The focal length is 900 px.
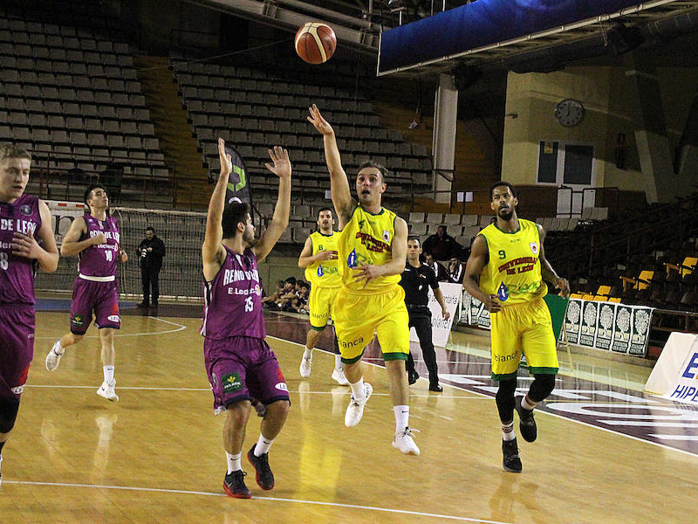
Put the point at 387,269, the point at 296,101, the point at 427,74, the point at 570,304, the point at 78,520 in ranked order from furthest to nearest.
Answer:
the point at 296,101 → the point at 427,74 → the point at 570,304 → the point at 387,269 → the point at 78,520

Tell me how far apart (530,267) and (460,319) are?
11.9 metres

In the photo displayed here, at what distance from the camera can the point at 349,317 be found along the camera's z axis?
6774 millimetres

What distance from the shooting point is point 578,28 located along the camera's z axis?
1745 centimetres

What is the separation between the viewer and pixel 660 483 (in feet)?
21.5

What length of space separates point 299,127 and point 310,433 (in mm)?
22069

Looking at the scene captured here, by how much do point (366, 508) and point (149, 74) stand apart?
89.7 ft

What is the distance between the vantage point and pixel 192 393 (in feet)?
31.8

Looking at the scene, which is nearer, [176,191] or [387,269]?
[387,269]

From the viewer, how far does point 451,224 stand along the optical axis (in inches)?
958

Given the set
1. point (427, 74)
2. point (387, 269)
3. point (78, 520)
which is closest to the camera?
point (78, 520)

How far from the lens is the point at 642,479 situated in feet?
21.8

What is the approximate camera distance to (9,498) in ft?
17.2

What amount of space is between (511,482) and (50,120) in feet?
73.7

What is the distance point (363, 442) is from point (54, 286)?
58.4 feet

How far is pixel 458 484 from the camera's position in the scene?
6173 millimetres

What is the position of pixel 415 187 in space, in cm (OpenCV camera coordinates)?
(207, -231, 2799)

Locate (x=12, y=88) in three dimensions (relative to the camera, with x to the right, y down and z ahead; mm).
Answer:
(-9827, -5061, 26561)

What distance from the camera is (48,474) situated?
5863mm

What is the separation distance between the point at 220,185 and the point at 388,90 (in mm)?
29286

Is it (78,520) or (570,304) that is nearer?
(78,520)

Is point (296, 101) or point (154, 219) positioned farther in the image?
point (296, 101)

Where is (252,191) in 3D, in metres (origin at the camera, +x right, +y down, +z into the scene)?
(-2.72, -1.99, 25.59)
